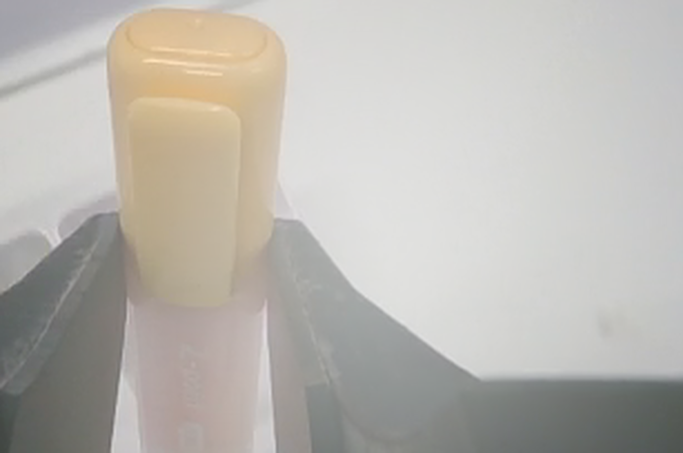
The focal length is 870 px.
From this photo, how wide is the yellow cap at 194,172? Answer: roughly 22 millimeters
